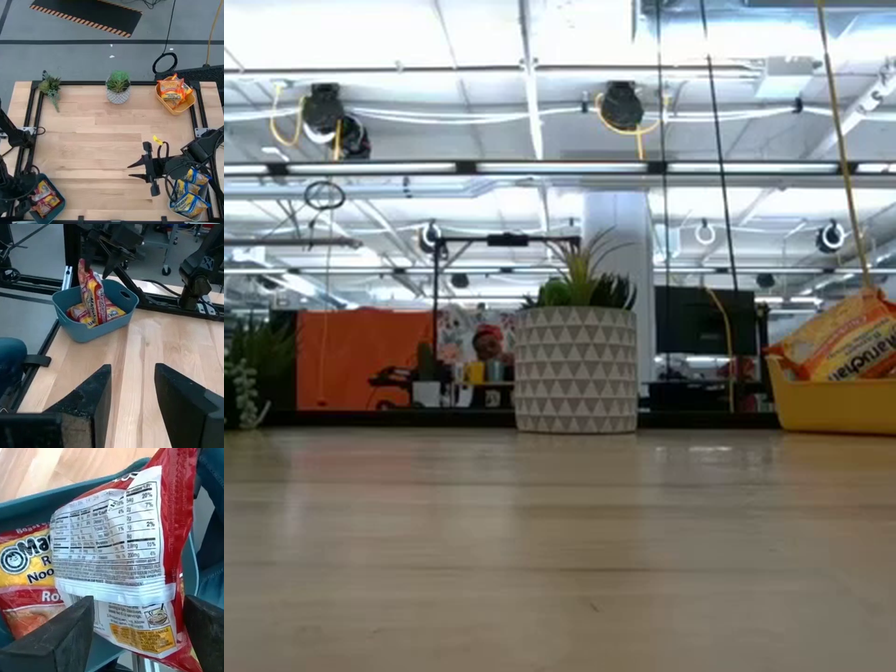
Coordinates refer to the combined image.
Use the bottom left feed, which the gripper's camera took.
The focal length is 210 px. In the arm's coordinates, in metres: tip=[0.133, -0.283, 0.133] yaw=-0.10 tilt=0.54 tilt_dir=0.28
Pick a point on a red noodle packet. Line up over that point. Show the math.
Red noodle packet: at (124, 560)
Going straight down, the gripper lands at: (138, 605)
Offset right in the picture: about -0.008 m
Offset up in the picture: about 0.023 m
Picture right, in the arm's axes = (cos(yaw), sin(yaw)) = (cos(-0.10), sin(-0.10)) = (0.995, -0.100)
Picture up, in the arm's axes = (-sin(yaw), cos(yaw)) = (0.100, 0.995)
Move = offset right * picture right + offset up * picture up = -0.008 * (0.995, -0.100) + 0.023 * (0.100, 0.995) = (-0.006, 0.024) m
Target = tip + move = (0.133, -0.283) + (-0.006, 0.024) = (0.127, -0.259) m
Length of the move = sqrt((-0.006)^2 + 0.024^2) = 0.025 m
Lined up before moving (within 0.02 m)? 0.025 >= 0.02, so no
